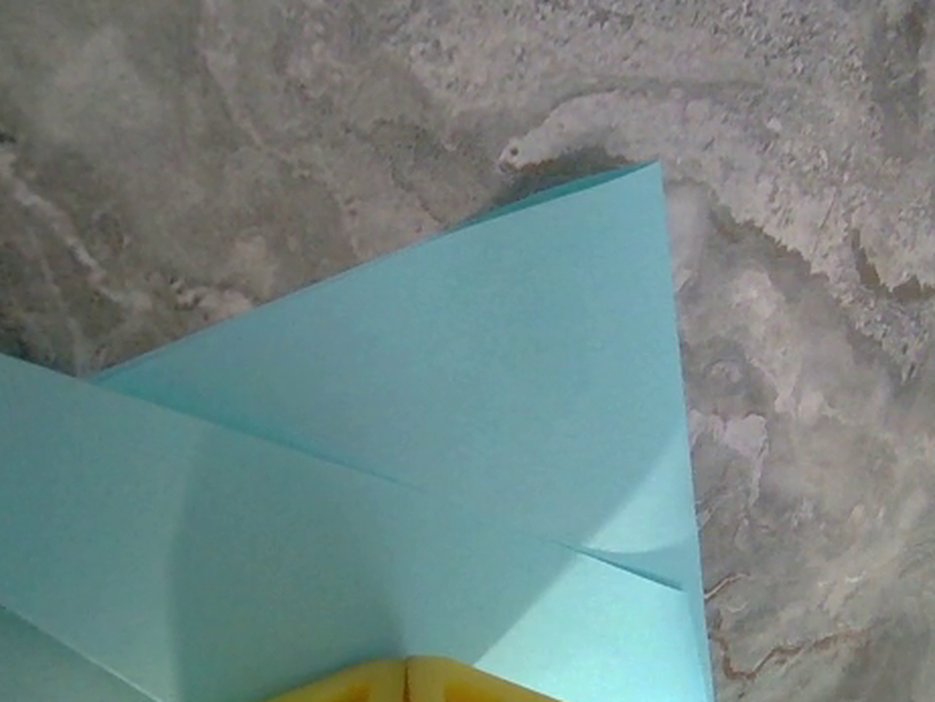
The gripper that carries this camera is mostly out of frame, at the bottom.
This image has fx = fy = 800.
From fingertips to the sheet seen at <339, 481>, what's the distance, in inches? 1.2 in
